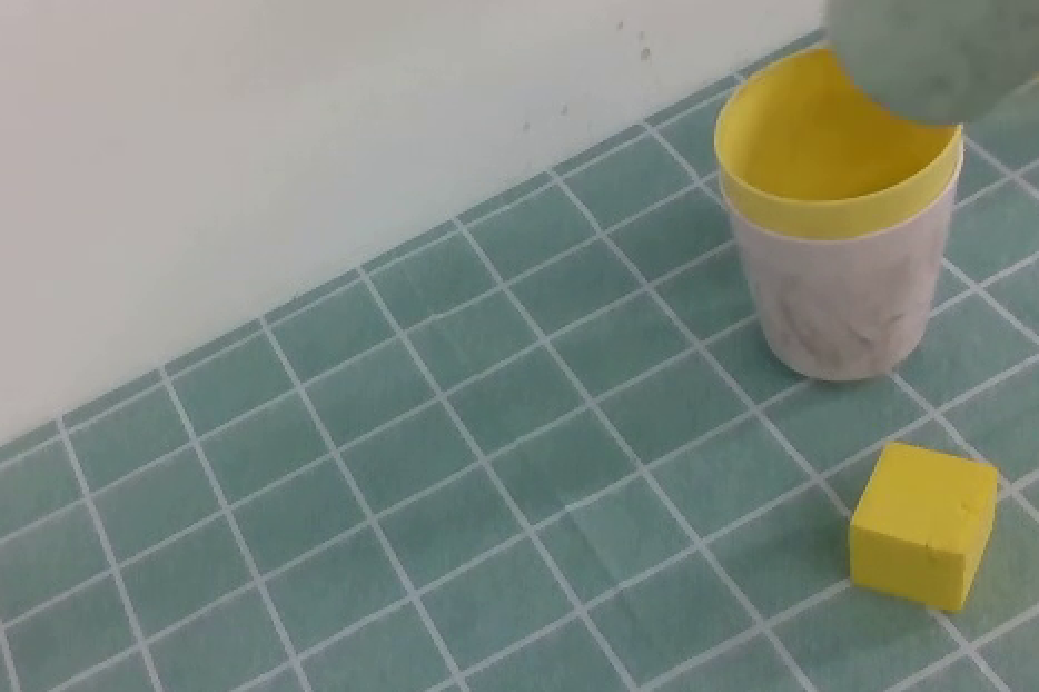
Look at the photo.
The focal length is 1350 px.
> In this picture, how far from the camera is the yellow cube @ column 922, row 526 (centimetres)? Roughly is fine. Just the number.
42
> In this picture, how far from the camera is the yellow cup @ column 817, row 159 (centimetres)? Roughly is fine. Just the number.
49
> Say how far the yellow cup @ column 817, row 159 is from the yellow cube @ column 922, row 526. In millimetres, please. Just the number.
150
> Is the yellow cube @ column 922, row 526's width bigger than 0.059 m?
no
